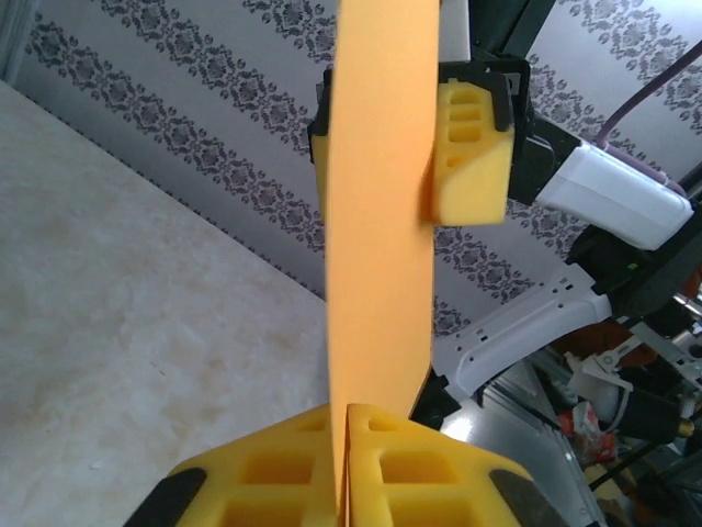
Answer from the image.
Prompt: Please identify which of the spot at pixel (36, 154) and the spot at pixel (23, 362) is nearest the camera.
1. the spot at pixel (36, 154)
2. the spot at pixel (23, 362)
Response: 2

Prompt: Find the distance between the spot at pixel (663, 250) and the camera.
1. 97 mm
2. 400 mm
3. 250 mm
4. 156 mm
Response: 2

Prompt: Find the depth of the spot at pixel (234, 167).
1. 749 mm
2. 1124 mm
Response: 1

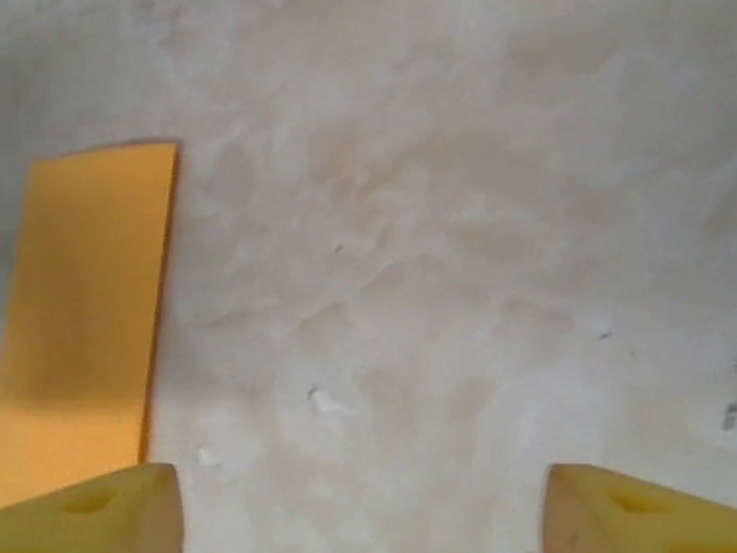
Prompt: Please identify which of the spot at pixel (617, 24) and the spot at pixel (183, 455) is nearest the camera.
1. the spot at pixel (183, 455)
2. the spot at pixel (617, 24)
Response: 2

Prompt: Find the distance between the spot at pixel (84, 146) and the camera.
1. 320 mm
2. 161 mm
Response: 1

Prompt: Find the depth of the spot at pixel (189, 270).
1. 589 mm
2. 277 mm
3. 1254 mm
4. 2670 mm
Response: 2

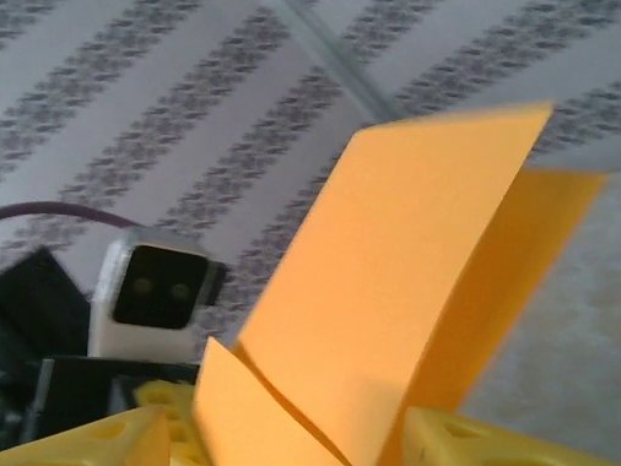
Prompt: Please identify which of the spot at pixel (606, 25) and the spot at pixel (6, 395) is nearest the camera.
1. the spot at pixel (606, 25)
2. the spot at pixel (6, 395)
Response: 2

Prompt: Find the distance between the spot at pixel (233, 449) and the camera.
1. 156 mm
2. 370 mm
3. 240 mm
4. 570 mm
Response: 1

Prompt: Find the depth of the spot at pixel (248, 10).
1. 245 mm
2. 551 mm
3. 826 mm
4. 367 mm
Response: 3

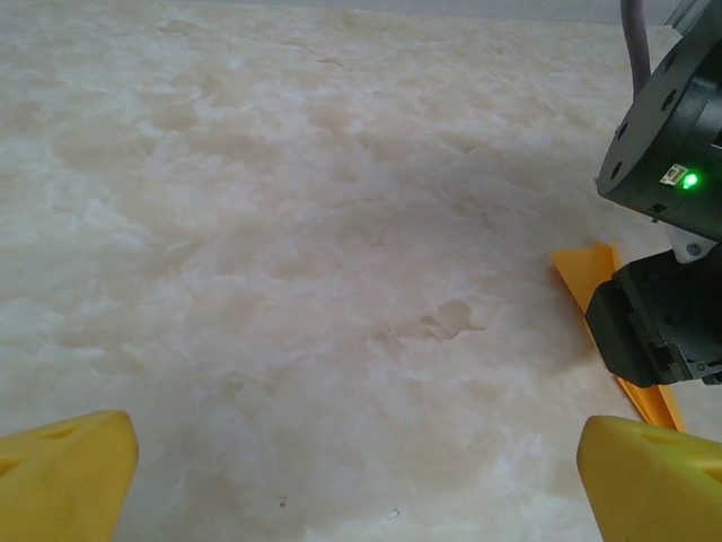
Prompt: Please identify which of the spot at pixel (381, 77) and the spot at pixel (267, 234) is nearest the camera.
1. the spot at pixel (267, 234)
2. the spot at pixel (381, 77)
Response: 1

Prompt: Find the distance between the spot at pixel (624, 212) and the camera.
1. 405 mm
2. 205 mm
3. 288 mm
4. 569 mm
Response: 1

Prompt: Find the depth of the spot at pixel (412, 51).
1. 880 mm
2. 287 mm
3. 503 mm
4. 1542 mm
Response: 3

